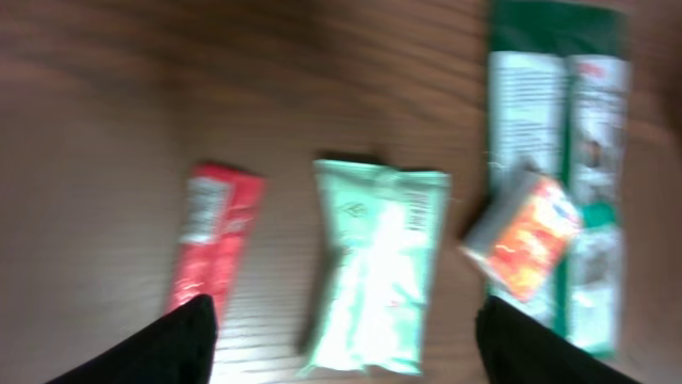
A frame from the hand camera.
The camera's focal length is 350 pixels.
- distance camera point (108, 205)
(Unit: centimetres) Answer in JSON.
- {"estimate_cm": 17.0}
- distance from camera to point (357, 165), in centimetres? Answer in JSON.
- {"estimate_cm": 20.6}
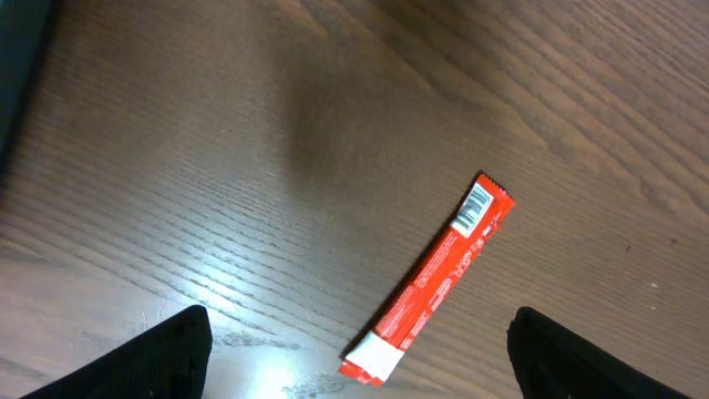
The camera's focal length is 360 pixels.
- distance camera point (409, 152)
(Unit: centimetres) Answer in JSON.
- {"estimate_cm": 22.7}
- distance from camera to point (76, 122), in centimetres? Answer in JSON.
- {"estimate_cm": 19.7}
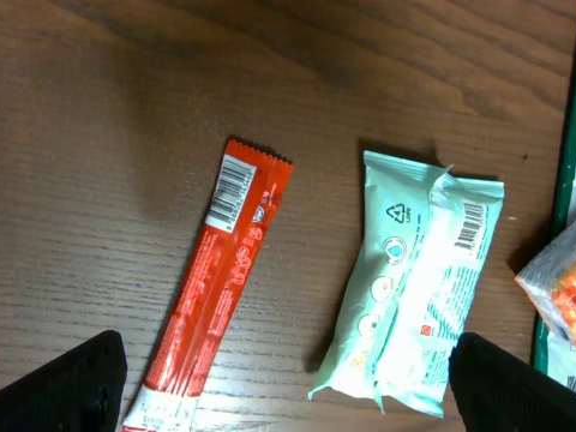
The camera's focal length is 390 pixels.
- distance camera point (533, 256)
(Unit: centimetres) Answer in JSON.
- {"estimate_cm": 23.3}
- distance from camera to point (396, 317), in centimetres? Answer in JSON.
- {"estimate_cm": 19.3}
